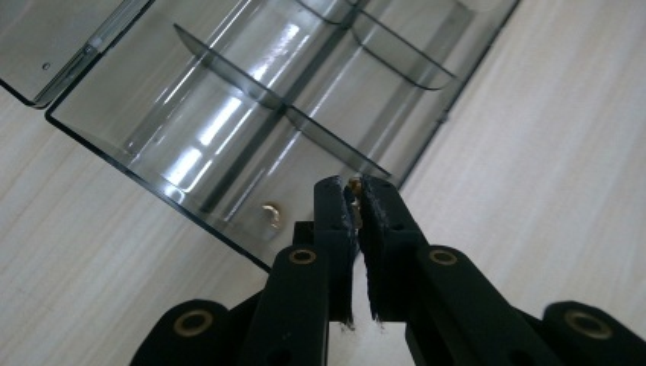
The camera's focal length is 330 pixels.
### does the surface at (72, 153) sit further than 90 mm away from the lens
yes

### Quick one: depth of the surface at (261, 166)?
The distance between the lens and the surface at (261, 166) is 170 mm.

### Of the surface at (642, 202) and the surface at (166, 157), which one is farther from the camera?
In this photo, of the surface at (166, 157) and the surface at (642, 202), the more distant one is the surface at (642, 202).

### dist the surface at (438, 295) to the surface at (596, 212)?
The direct distance between the surface at (438, 295) and the surface at (596, 212) works out to 189 mm.

